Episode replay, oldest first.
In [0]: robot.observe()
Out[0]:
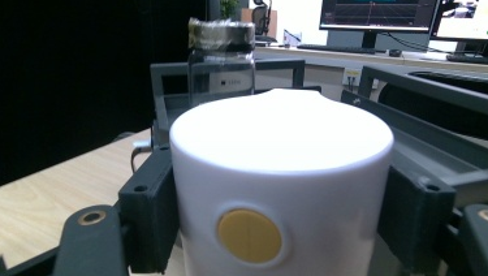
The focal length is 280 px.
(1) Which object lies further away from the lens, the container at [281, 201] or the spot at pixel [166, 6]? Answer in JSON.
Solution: {"value": "spot at pixel [166, 6]"}
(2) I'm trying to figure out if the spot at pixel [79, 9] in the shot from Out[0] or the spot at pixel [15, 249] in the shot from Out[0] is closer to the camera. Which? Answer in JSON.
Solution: {"value": "spot at pixel [15, 249] in the shot from Out[0]"}
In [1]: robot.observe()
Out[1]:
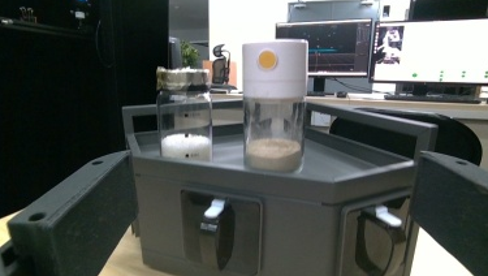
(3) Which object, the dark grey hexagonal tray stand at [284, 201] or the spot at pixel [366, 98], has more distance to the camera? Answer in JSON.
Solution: {"value": "spot at pixel [366, 98]"}
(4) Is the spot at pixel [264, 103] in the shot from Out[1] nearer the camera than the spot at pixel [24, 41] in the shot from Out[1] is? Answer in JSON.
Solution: {"value": true}
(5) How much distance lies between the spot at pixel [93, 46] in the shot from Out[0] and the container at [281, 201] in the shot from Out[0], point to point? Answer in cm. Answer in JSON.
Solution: {"value_cm": 162.0}
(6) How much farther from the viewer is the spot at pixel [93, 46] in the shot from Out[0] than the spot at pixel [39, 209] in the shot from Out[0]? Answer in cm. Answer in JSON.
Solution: {"value_cm": 99.8}
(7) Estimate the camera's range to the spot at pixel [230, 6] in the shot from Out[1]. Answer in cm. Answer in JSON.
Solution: {"value_cm": 402.2}
